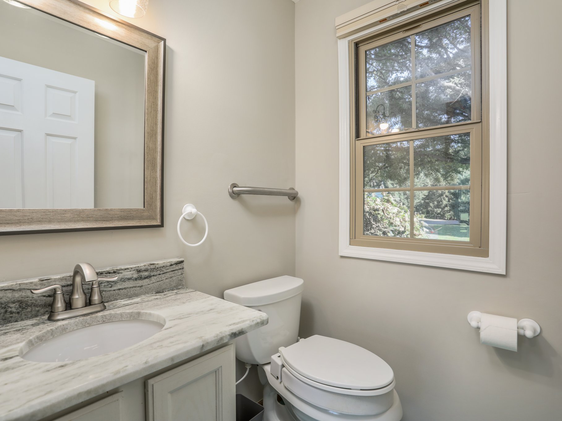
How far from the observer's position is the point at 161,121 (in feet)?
3.83

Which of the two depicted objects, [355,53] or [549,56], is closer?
[549,56]

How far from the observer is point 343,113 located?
1682mm

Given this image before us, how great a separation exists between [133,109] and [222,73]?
531 mm

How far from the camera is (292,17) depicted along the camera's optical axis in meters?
1.89

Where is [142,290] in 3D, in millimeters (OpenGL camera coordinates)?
(-530, -303, -1088)

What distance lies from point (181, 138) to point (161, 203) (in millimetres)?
309

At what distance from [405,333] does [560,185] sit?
0.90 metres

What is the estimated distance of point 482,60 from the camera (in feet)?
4.35

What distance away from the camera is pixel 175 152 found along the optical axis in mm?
1250

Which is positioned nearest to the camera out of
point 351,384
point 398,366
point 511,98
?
point 351,384

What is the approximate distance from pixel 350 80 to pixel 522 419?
1742 mm

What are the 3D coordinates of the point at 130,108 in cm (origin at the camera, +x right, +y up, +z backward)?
(-58, 39, -109)

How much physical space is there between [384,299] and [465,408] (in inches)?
21.5

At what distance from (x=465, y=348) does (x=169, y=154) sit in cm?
155

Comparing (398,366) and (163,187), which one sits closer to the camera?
(163,187)

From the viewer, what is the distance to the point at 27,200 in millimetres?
856

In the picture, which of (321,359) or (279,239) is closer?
(321,359)

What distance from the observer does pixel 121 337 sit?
2.99ft

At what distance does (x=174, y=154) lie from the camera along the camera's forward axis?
4.09 ft

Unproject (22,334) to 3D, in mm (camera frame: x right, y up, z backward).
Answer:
(-683, -328, -737)

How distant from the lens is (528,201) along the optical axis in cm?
122

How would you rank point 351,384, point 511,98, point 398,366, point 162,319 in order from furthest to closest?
point 398,366 → point 511,98 → point 351,384 → point 162,319
